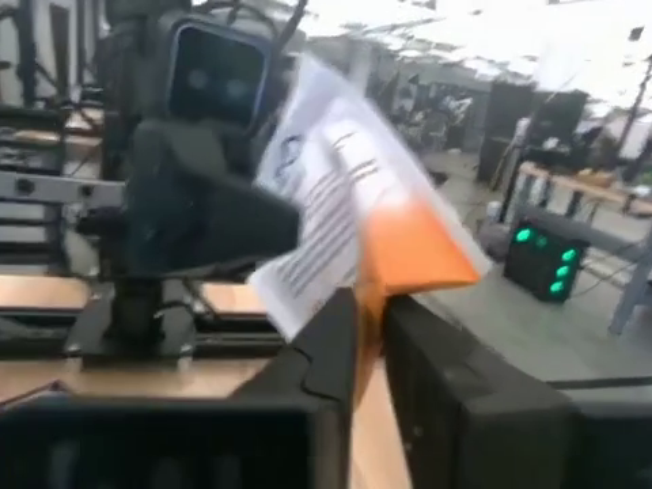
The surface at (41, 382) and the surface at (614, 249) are 351 centimeters apart.
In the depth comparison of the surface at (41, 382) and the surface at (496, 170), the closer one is the surface at (41, 382).
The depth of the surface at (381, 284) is 10 centimeters.
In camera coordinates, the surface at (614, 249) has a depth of 308 centimeters.
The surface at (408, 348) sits 8 centimeters from the camera.
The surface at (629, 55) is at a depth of 358 centimeters.
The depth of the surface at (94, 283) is 59 centimeters.
